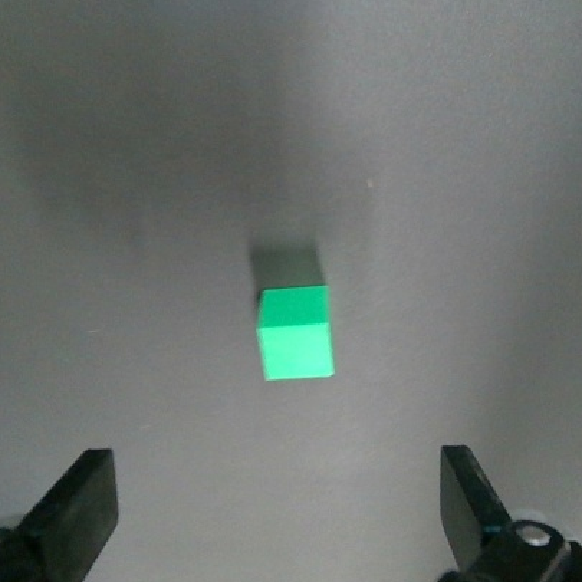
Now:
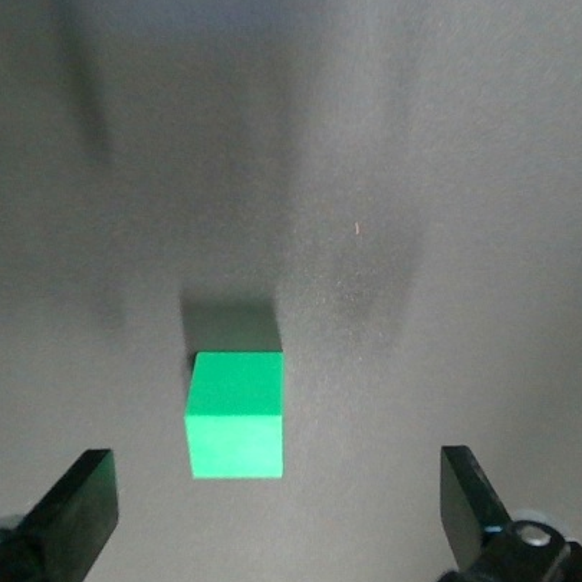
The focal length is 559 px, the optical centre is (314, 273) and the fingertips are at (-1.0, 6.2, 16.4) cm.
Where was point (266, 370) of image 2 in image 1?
[315, 297]
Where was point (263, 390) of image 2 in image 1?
[313, 309]
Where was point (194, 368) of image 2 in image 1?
[262, 301]
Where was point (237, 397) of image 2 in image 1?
[295, 313]
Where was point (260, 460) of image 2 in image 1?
[315, 362]
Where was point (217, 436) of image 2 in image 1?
[282, 343]
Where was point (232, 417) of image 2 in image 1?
[292, 326]
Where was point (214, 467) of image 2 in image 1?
[281, 370]
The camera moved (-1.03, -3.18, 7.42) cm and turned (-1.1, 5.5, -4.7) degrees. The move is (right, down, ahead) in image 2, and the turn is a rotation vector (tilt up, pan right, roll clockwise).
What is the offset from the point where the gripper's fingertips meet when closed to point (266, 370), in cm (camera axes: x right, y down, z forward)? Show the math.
In image 1: (315, 297)
Lens distortion: small
Corrected for the turn = (315, 297) rotated by (1.1, -5.5, 4.7) degrees = (260, 284)
Shift in y = 284 - 370 = -86 px
Pixels from centre = 284 - 273 = 11 px
Depth = (focal length × move down - pixels from centre × move ahead) / shift = (559 × (-3.18) - 11 × 7.42) / (-86) = (-1777.62 - 81.62) / (-86) = -1859.24 / (-86) = 21.6 cm
Right of the camera = (x - centre x) × depth / focal length = (266 - 314) × 21.6 / 559 = -1.9 cm
Down from the camera = (y - centre y) × depth / focal length = (370 - 273) × 21.6 / 559 = 3.7 cm
From the fingertips = (right, down, depth) - fingertips = (-1.9, 3.7, 21.6) - (-1.0, 6.2, 16.4) = (-0.9, -2.5, 5.2) cm
Between the fingers? no
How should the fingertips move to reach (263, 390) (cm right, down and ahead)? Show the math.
In image 1: (313, 309)
Lens distortion: small
Corrected for the turn = (313, 309) rotated by (1.1, -5.5, 4.7) degrees = (257, 296)
Shift in y = 296 - 390 = -94 px
Pixels from centre = 296 - 273 = 23 px
Depth = (focal length × move down - pixels from centre × move ahead) / shift = (559 × (-3.18) - 23 × 7.42) / (-94) = (-1777.62 - 170.66) / (-94) = -1948.28 / (-94) = 20.7 cm
Right of the camera = (x - centre x) × depth / focal length = (263 - 314) × 20.7 / 559 = -1.9 cm
Down from the camera = (y - centre y) × depth / focal length = (390 - 273) × 20.7 / 559 = 4.3 cm
From the fingertips = (right, down, depth) - fingertips = (-1.9, 4.3, 20.7) - (-1.0, 6.2, 16.4) = (-0.9, -1.9, 4.3) cm
Between the fingers? no
